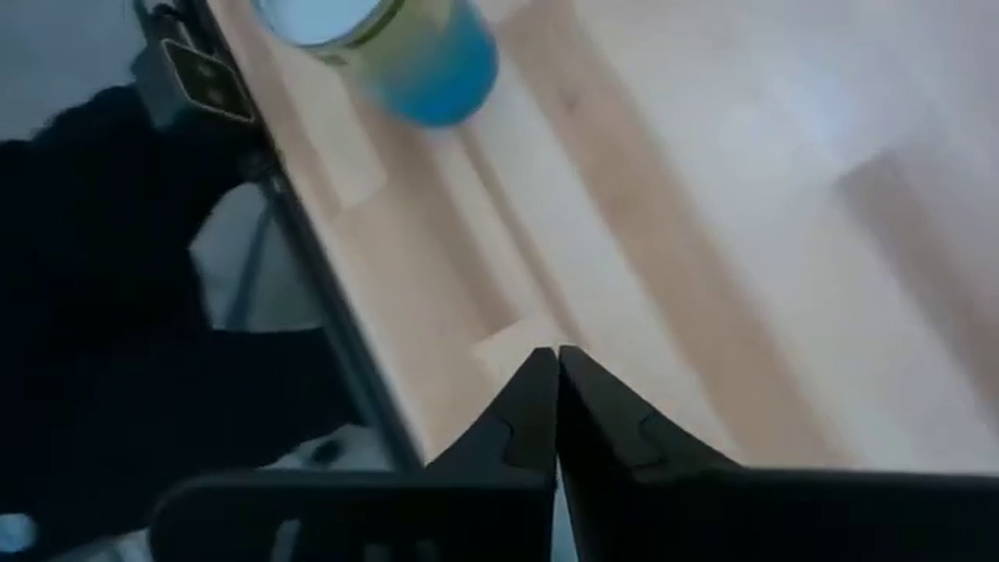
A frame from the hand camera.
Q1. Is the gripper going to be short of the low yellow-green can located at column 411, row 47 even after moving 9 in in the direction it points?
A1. no

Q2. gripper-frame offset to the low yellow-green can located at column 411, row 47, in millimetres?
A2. left by 51 mm / up by 73 mm / forward by 125 mm

